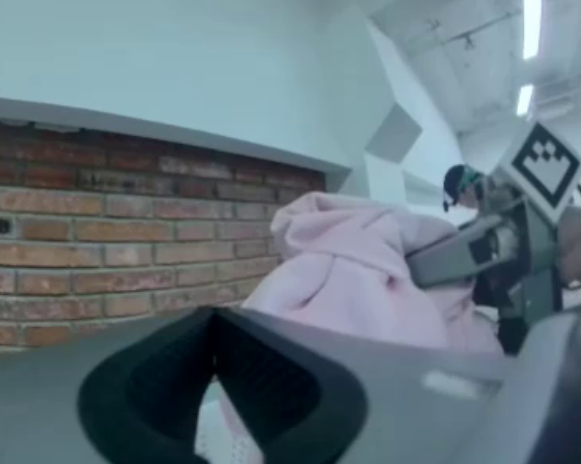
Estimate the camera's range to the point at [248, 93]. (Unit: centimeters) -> About 56.2 centimeters.
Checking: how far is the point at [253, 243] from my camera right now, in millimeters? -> About 742 millimeters.
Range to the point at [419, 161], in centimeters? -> About 165.4 centimeters.
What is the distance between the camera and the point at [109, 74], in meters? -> About 0.299 meters.
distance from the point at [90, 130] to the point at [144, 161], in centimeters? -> About 15.4 centimeters.
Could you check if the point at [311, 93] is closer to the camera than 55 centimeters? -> No.
